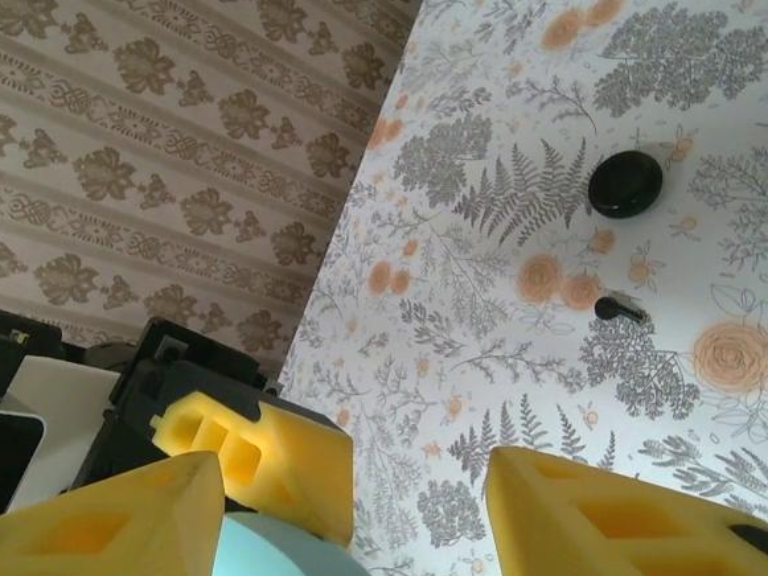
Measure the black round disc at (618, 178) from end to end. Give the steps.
Actual size ≈ 4.6 cm
Opposite edges: (602, 162), (647, 207)
Size in pixels = √((647 - 602)² + (207 - 162)²) = 64 px
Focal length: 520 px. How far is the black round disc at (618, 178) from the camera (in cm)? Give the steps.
Distance = focal length · actual size / size in pixels = 520 · 4.6 / 64 = 37.4 cm
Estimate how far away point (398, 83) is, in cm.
69.3
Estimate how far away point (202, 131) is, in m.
0.684
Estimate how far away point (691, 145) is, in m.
0.342
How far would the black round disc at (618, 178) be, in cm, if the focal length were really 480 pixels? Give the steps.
Distance = focal length · actual size / size in pixels = 480 · 4.6 / 64 = 34.5 cm
